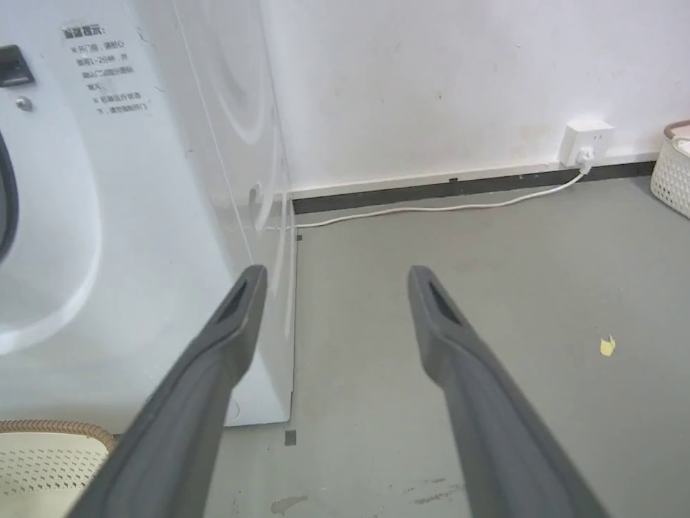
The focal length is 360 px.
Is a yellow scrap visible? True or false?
True.
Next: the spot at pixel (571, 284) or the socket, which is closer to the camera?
The spot at pixel (571, 284).
